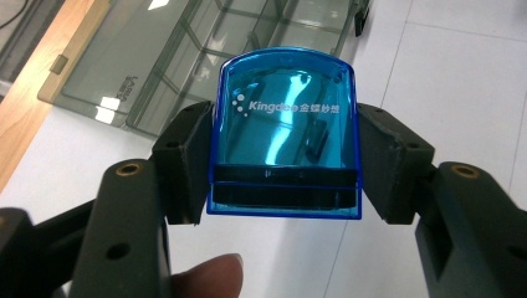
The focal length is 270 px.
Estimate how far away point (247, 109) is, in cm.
9.8
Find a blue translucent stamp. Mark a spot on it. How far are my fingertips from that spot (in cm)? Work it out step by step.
Where the fingertips would meet: at (275, 137), depth ≈ 10.8 cm
Blue translucent stamp: at (284, 173), depth ≈ 9.2 cm
Ahead = object depth - fingertip depth = 9.2 - 10.8 = -1.6 cm
Right of the fingertips ≈ 0.2 cm
Down from the fingertips ≈ 1.3 cm
Straight-line distance = √(ahead² + right² + down²) = √((-1.6)² + 0.2² + 1.3²) = 2.1 cm
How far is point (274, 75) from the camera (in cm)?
10.0
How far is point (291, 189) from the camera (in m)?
0.09
